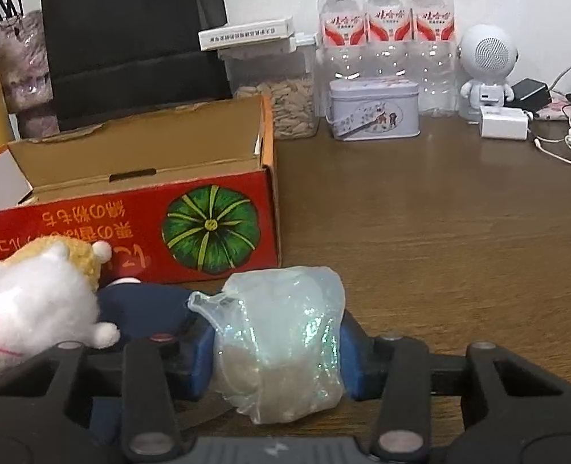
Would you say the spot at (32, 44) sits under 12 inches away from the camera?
No
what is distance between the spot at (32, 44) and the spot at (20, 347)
22.2 inches
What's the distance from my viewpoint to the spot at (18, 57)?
19.7 inches
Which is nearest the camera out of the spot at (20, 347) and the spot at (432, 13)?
The spot at (20, 347)
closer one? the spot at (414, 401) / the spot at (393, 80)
The spot at (414, 401)
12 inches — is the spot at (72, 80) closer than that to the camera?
No
